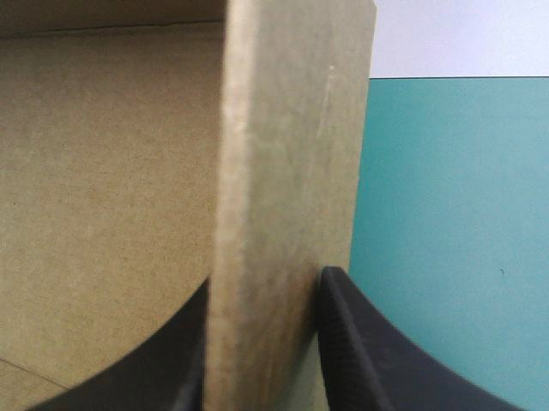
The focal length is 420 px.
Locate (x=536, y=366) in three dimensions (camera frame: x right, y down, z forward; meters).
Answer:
(0.193, 0.133, 0.313)

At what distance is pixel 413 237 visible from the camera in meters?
0.401

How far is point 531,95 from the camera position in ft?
1.413

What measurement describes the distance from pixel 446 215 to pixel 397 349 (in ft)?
1.149

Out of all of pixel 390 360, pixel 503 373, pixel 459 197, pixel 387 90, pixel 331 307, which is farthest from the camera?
pixel 387 90

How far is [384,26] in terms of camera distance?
56.3 centimetres

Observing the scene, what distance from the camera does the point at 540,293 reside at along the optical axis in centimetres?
33.7

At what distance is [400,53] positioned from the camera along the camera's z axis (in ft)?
1.737

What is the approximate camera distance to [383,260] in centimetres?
39.9

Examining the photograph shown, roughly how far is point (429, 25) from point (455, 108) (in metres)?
0.138

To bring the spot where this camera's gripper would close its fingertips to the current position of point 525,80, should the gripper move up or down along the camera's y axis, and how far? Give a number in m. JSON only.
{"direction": "up", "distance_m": 0.140}

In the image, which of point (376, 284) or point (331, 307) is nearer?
point (331, 307)

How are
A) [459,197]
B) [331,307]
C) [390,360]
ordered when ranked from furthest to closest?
[459,197], [331,307], [390,360]

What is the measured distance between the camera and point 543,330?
1.060 ft

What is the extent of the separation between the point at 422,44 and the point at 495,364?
1.203ft

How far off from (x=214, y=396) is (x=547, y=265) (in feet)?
1.176

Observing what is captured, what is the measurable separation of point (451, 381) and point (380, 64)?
1.676 feet

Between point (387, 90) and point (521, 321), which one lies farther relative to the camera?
point (387, 90)

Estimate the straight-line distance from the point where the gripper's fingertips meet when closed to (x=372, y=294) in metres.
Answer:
0.287

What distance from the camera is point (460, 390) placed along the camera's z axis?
0.214 ft

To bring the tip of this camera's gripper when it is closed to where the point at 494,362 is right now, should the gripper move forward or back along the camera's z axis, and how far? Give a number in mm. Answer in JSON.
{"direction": "forward", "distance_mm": 202}

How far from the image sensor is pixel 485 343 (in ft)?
1.093

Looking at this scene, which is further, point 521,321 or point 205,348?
point 521,321

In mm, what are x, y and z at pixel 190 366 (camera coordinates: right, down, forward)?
(-14, 30, 72)

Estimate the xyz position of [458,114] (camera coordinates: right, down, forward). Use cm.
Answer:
(19.6, -7.6, 45.2)

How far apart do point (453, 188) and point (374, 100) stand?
0.152 metres

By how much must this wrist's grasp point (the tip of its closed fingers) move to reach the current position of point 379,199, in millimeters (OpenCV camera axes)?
(107, -17, 313)
